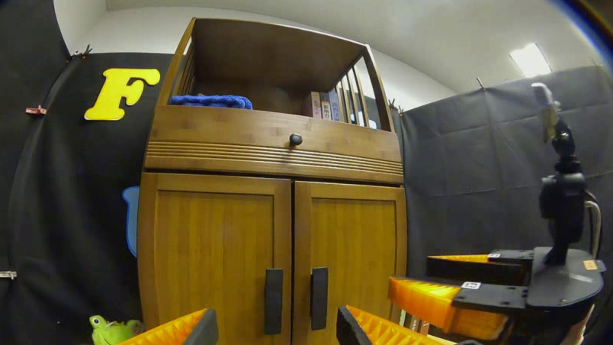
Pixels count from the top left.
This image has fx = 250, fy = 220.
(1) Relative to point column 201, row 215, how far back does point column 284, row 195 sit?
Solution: 65mm
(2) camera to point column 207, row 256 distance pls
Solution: 373mm
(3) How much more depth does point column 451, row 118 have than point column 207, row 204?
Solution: 876mm
